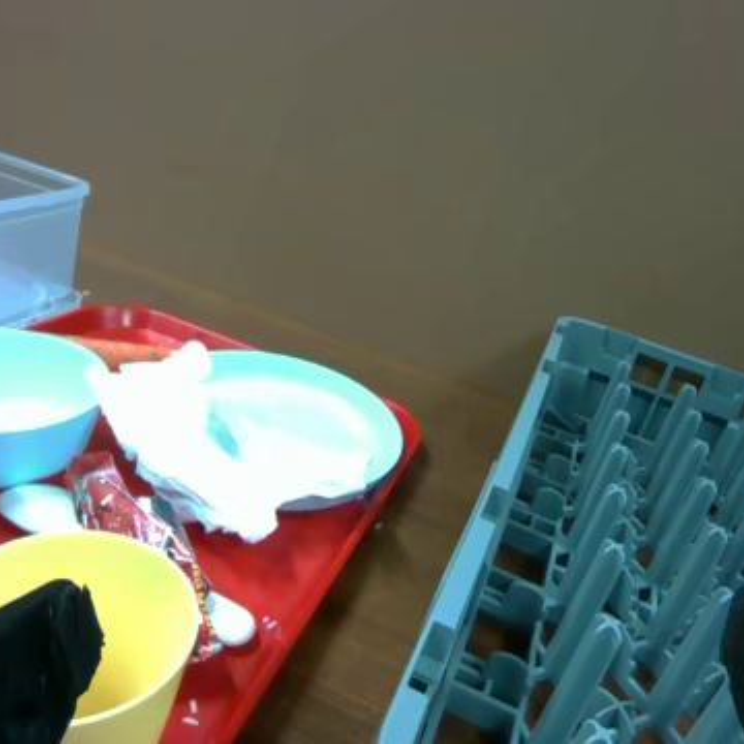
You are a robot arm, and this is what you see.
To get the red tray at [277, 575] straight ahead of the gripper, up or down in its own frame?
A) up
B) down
B
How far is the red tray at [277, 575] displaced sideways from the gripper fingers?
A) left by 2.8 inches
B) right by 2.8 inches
A
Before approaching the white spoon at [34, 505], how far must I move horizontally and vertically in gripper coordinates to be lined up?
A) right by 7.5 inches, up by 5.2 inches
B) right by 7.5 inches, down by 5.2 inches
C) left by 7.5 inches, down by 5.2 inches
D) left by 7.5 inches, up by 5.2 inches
C
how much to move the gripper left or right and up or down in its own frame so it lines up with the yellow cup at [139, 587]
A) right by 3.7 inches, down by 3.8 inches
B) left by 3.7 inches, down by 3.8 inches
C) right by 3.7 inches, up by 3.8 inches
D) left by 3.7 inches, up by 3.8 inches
B
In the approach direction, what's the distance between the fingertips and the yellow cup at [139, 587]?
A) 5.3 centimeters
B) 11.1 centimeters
B
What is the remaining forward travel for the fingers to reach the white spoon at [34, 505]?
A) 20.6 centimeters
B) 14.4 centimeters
A
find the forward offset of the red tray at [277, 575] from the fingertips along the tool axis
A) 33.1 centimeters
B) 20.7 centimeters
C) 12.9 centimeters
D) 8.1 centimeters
B
